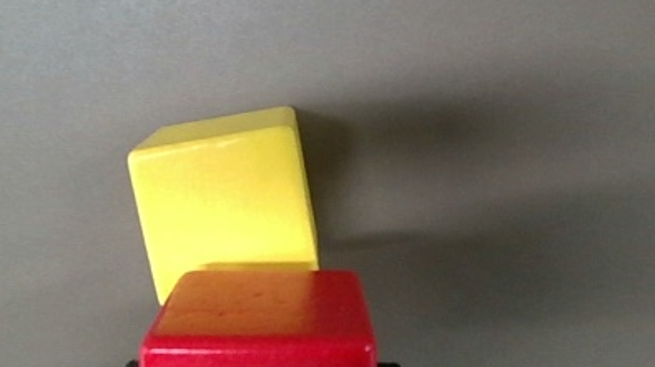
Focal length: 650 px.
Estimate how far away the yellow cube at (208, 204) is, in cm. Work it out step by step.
Actual size ≈ 4.9 cm
Endpoints: (140, 220), (306, 183)
Size in the image = √((306 - 140)² + (220 - 183)²) = 170 px
Distance from the camera = focal length × actual size / size in the image = 650 × 4.9 / 170 = 18.7 cm
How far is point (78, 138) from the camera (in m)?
0.23
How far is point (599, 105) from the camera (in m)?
0.23
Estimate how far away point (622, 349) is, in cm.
25.3
